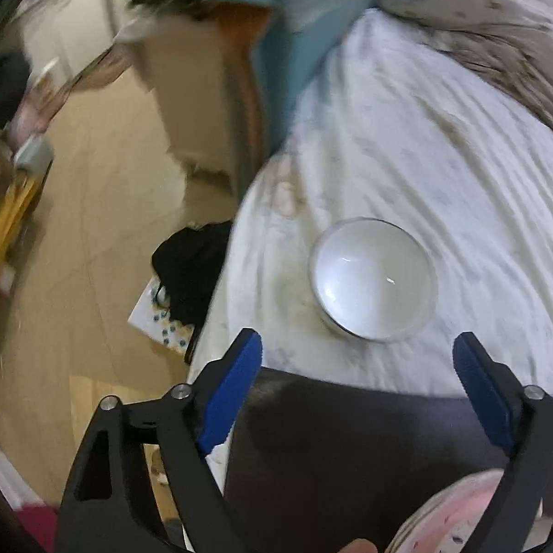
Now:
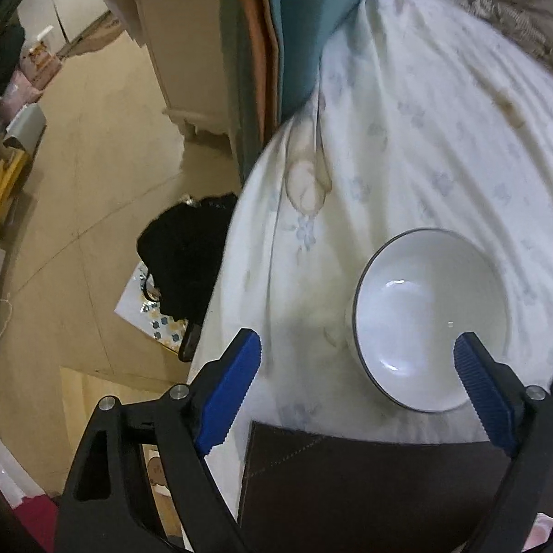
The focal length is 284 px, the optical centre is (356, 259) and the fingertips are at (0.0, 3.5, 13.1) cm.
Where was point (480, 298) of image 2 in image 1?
[412, 268]
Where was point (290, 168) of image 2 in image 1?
[275, 187]
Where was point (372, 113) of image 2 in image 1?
[333, 147]
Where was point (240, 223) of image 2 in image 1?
[240, 227]
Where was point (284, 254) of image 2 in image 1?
[270, 243]
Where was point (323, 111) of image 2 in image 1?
[298, 147]
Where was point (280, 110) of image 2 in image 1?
[266, 150]
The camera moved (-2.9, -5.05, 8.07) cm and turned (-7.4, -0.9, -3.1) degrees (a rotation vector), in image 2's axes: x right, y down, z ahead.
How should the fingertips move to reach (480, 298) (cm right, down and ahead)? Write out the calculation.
In image 1: (412, 268)
Lens distortion: small
Corrected for the turn = (412, 268) rotated by (7.4, 0.9, 3.1) degrees = (417, 234)
Disparity in y = 234 − 298 = -64 px
Pixels from centre = 234 − 259 = -25 px
Depth = (focal length × move down − pixels from centre × move ahead) / disparity = (284 × (-5.05) − (-25) × 8.07) / (-64) = (-1434.2 − (-201.75)) / (-64) = -1232.45 / (-64) = 19.3 cm
Right of the camera ≈ 9.1 cm
Down from the camera ≈ 2.9 cm
Offset = (right, down, depth) − fingertips = (9.1, 2.9, 19.3) − (0.0, 3.5, 13.1) = (9.1, -0.6, 6.2) cm
Between the fingers? no
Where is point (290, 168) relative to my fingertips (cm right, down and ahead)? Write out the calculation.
In image 1: (275, 187)
Lens distortion: small
Corrected for the turn = (275, 187) rotated by (7.4, 0.9, 3.1) degrees = (282, 142)
Disparity in y = 142 − 168 = -26 px
Pixels from centre = 142 − 259 = -117 px
Depth = (focal length × move down − pixels from centre × move ahead) / disparity = (284 × (-5.05) − (-117) × 8.07) / (-26) = (-1434.2 − (-944.19)) / (-26) = -490.01 / (-26) = 18.8 cm
Right of the camera ≈ -4.6 cm
Down from the camera ≈ -6.3 cm
Offset = (right, down, depth) − fingertips = (-4.6, -6.3, 18.8) − (0.0, 3.5, 13.1) = (-4.6, -9.8, 5.7) cm
Between the fingers? no
